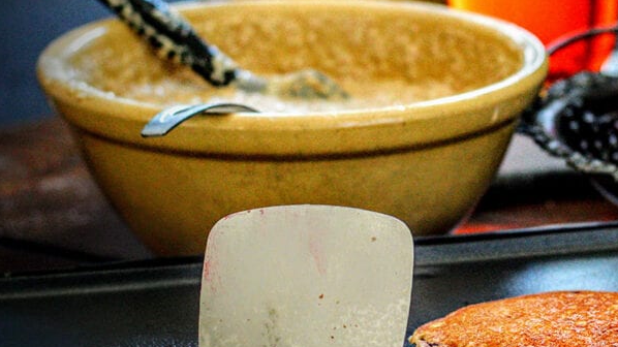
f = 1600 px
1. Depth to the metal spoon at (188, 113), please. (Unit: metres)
0.720 metres.
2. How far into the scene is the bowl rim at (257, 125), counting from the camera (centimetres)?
73.8 centimetres.
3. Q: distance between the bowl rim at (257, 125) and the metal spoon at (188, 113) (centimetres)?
3.4 centimetres.
